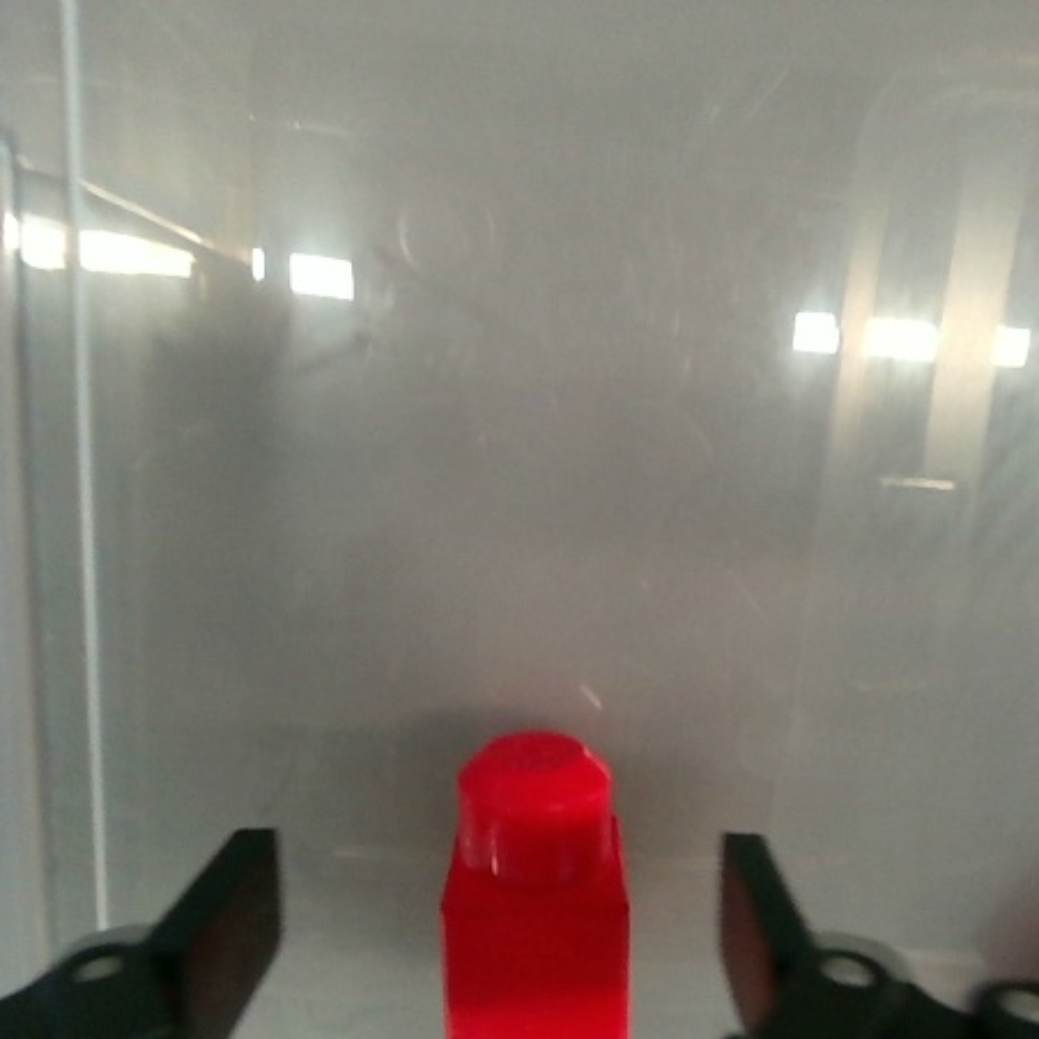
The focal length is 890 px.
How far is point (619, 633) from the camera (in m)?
0.170
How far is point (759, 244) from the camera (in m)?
0.154
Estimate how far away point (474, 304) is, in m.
0.157
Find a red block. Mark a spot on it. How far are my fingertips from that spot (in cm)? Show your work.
Where the fingertips would meet: at (498, 898), depth ≈ 16.4 cm
Red block: at (536, 966), depth ≈ 14.3 cm
Ahead = object depth - fingertip depth = 14.3 - 16.4 = -2.1 cm
Right of the fingertips ≈ 0.7 cm
Down from the fingertips ≈ 0.3 cm
Total distance = sqrt(ahead^2 + right^2 + down^2) = sqrt((-2.1)^2 + 0.7^2 + 0.3^2) = 2.2 cm
